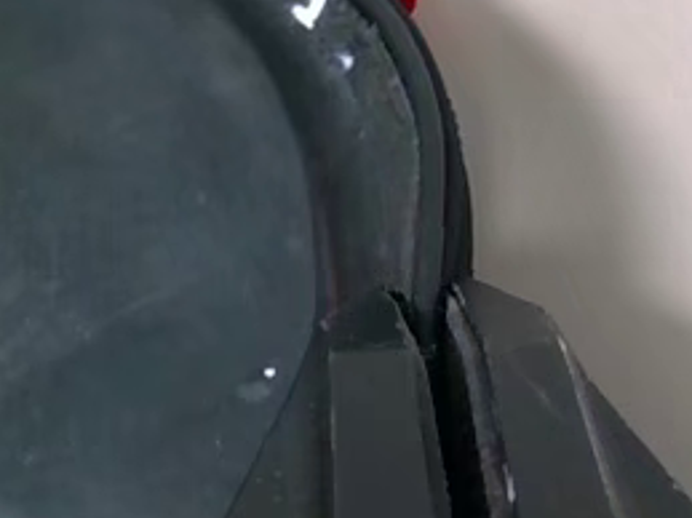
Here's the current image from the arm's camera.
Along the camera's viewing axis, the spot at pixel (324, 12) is 12.1 centimeters out.
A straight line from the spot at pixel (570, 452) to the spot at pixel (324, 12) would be 6.8 centimeters long.
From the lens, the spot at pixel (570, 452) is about 6.9 centimeters away.
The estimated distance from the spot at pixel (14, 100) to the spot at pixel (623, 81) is 7.9 centimeters.
